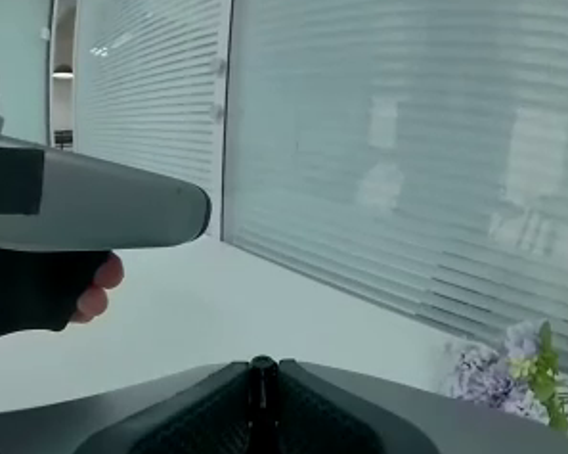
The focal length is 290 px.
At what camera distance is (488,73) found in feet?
0.980

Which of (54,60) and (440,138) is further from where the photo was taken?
(54,60)

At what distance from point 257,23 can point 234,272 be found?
47.8 cm

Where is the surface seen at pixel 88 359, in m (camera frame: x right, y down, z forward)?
(-0.239, 0.165, 0.300)

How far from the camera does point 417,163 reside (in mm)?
384

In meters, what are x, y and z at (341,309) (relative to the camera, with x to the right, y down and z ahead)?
(0.093, 0.133, 0.456)

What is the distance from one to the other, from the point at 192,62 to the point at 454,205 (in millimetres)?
624

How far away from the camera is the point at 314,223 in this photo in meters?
0.510

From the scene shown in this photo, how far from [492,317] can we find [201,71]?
2.369ft

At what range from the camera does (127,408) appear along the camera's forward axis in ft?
0.206

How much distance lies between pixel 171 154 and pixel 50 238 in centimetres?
71.5

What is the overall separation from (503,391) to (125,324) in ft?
1.493

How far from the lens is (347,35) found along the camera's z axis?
15.53 inches

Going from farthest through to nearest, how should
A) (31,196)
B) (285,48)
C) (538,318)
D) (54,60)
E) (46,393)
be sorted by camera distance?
(54,60), (285,48), (538,318), (46,393), (31,196)

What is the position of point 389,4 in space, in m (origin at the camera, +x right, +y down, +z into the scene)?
(0.155, -0.321, 0.344)

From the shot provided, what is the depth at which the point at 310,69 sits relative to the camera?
0.445m

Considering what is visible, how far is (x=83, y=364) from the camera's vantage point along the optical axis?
0.951 ft

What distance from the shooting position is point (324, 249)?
0.510 metres

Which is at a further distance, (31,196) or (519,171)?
(519,171)

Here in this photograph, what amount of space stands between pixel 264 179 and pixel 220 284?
215 mm

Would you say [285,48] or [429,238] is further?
[285,48]

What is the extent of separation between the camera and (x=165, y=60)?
26.16 inches

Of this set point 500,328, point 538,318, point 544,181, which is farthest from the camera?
point 500,328
